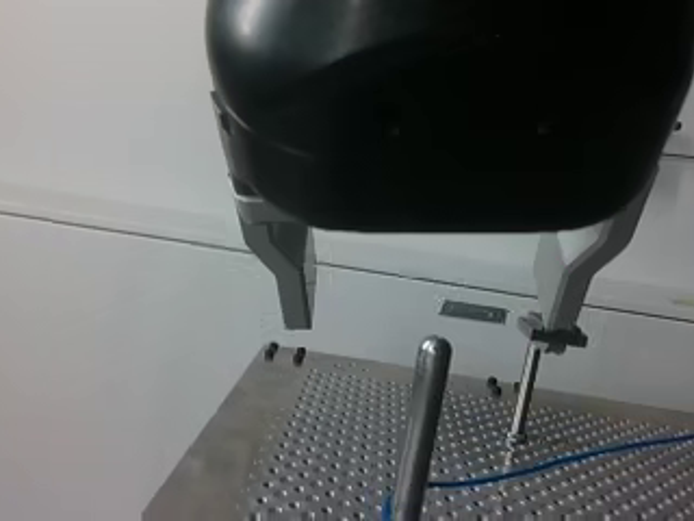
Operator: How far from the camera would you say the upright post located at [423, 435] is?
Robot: 22.9 cm.
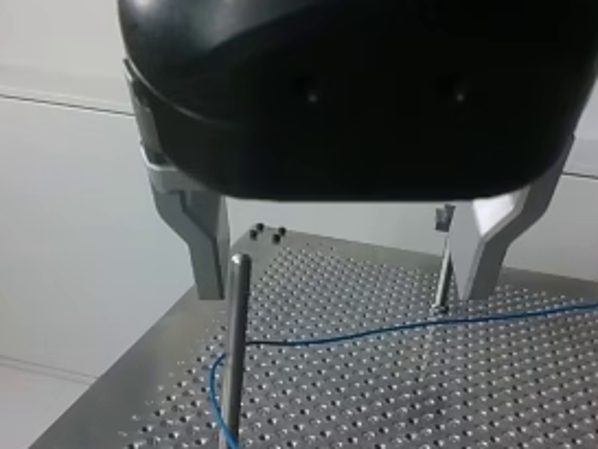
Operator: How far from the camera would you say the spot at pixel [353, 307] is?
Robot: 67.6 cm.
